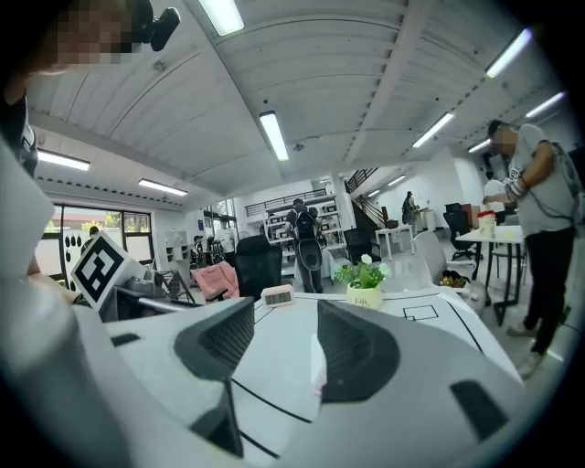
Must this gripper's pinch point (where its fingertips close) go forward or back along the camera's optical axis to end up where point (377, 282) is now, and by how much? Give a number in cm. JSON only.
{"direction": "forward", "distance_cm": 26.6}

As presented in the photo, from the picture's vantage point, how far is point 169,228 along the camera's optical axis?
3.506 metres

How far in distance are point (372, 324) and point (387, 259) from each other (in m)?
3.719

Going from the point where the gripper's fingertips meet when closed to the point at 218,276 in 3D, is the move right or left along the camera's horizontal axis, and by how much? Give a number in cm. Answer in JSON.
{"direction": "left", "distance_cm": 95.2}

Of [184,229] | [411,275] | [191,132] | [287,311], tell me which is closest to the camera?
[287,311]

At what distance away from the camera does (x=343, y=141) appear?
2.539 m

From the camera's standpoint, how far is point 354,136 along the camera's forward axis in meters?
2.381

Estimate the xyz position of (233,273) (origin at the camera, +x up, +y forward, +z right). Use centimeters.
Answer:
(-58.6, 193.5, -79.1)

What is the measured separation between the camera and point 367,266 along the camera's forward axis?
0.380 metres

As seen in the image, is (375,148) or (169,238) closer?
(375,148)

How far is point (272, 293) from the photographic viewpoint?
54.4 centimetres

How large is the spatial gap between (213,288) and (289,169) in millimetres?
3227

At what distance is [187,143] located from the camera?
1.724 metres

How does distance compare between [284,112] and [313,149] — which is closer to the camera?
[284,112]

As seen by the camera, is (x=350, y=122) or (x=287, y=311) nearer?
(x=287, y=311)

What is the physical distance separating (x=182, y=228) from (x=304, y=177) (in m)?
4.147

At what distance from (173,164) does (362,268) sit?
3286mm

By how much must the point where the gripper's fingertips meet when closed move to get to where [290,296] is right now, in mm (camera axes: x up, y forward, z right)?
(-206, 438, 20)

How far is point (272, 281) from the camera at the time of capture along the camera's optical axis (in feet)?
4.049

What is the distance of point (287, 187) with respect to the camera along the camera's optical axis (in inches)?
158.45

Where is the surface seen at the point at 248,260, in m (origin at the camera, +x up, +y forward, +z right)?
(-0.257, 1.290, -0.373)

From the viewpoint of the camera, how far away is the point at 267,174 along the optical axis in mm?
3426

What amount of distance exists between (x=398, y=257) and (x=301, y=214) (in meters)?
2.735

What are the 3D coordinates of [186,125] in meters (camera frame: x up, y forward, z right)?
(1.524, 1.378, -1.415)

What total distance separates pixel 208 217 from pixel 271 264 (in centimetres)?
416.7

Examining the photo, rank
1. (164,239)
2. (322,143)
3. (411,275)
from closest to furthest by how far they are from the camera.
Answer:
(411,275), (322,143), (164,239)

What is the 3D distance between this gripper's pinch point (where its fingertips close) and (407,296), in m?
0.516
